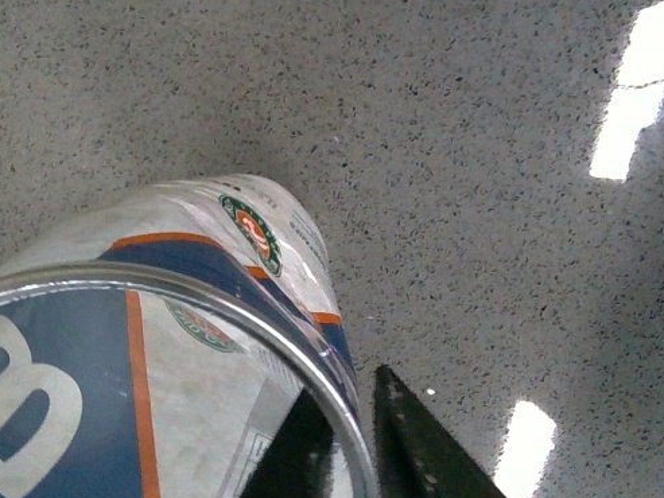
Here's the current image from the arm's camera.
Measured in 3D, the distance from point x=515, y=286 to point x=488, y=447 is 9.1 centimetres.
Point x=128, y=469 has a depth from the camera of 12.0 centimetres.
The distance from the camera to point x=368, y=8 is 25.5 centimetres.
